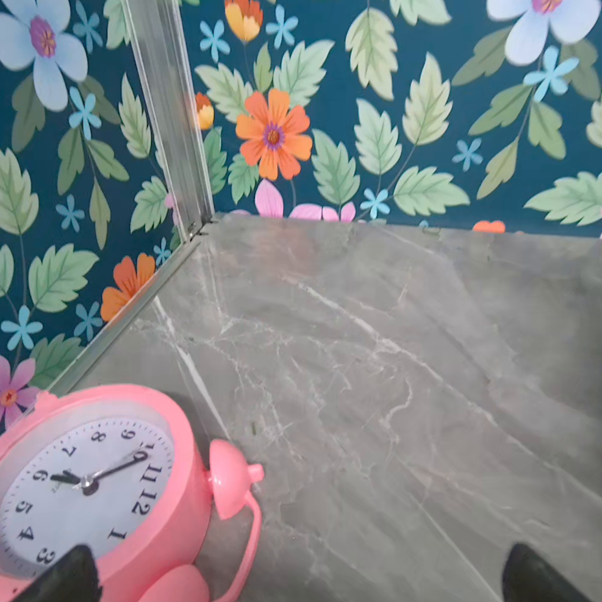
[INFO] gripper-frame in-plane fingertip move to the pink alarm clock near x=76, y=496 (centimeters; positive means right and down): [-10.9, 6.4]
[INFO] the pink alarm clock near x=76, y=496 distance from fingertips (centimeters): 14.8
